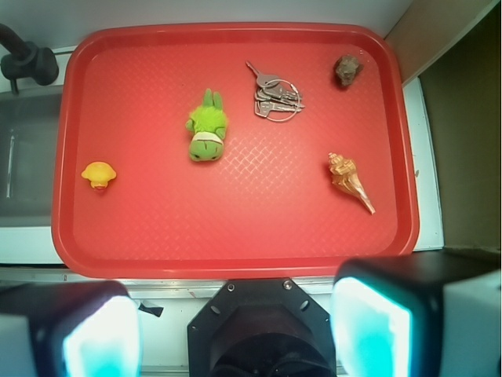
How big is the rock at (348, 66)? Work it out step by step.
Actual span ~ 3.3 cm
Opposite edges: (339, 80), (355, 57)
Apparent span = sqrt((355 - 339)**2 + (80 - 57)**2) = 28 px
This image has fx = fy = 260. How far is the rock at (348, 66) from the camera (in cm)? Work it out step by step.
Depth = focal length * actual span / apparent span = 260 * 3.3 / 28 = 30.6 cm
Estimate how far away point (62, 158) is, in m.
0.29
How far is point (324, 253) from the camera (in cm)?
29.3
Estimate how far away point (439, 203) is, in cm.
31.0
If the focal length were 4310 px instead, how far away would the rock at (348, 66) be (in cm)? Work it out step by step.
Depth = focal length * actual span / apparent span = 4310 * 3.3 / 28 = 508.0 cm
